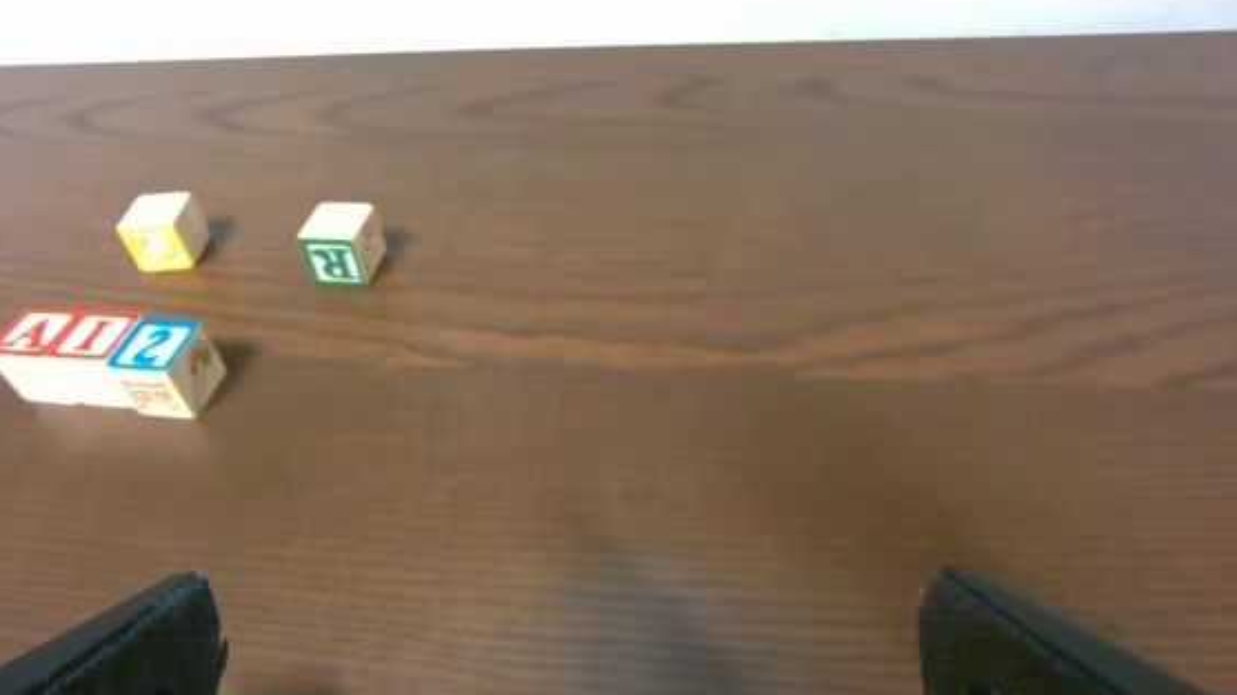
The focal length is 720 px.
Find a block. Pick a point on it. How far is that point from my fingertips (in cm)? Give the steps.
Where the fingertips would meet: pixel (555, 628), depth ≈ 9.5 cm
Block: pixel (338, 236), depth ≈ 34.4 cm
Ahead = object depth - fingertip depth = 34.4 - 9.5 = 24.9 cm
Right of the fingertips ≈ -10.4 cm
Down from the fingertips ≈ -9.5 cm
Total distance = √(ahead² + right² + down²) = √(24.9² + (-10.4)² + (-9.5)²) = 28.6 cm
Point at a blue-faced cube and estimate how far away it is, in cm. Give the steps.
Location: (167, 365)
Edge pixels: (140, 321), (196, 414)
Size in pixels = √((196 - 140)² + (414 - 321)²) = 109 px
Real size ≈ 4.7 cm
Depth = focal length · real size / size in pixels = 720 · 4.7 / 109 = 31.0 cm
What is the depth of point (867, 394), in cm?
29.0
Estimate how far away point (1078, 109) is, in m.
0.433
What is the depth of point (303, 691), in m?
0.223
